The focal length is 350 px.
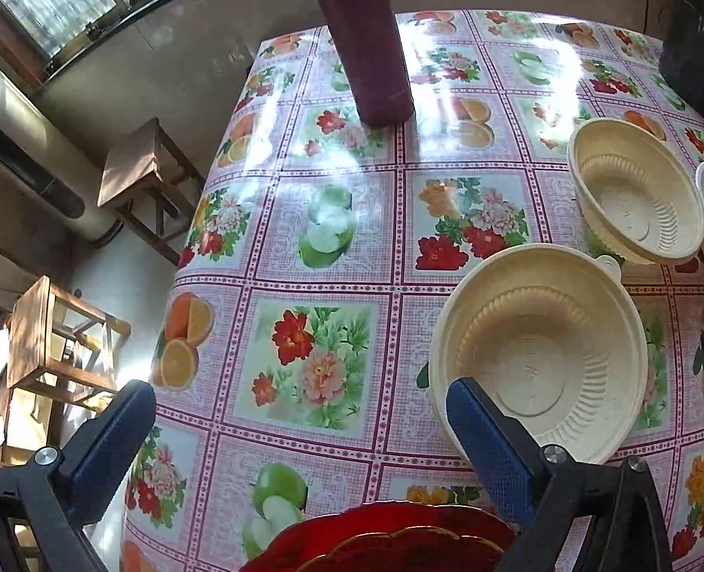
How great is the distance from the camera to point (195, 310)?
0.906ft

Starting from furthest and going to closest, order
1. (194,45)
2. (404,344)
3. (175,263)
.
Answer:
(175,263)
(194,45)
(404,344)

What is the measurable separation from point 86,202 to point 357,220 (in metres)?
1.696

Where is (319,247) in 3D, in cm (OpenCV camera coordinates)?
(-2.6, -3.2, 28.4)

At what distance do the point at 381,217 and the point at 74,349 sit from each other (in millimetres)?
1502

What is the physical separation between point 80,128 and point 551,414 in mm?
2050

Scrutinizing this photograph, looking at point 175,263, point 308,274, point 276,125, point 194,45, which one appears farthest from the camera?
point 175,263

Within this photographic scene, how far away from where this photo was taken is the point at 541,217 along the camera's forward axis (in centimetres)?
25.2

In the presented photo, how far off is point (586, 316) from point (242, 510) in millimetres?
274

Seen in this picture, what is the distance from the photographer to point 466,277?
19.5 centimetres

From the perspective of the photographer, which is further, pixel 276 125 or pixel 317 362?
pixel 276 125

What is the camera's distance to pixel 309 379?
238 millimetres

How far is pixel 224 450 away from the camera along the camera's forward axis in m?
0.222

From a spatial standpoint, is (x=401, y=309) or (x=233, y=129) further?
(x=233, y=129)

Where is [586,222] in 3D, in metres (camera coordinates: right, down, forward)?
(0.201, -0.051, 0.239)

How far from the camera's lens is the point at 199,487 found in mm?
210

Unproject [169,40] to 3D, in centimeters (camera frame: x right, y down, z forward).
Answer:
(-66.2, -96.0, 94.3)

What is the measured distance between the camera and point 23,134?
874 millimetres

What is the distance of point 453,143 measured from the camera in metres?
0.303

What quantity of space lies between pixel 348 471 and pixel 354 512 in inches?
2.03

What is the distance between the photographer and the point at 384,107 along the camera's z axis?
0.311 meters

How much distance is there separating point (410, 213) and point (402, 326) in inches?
3.76

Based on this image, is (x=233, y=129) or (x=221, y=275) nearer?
(x=221, y=275)
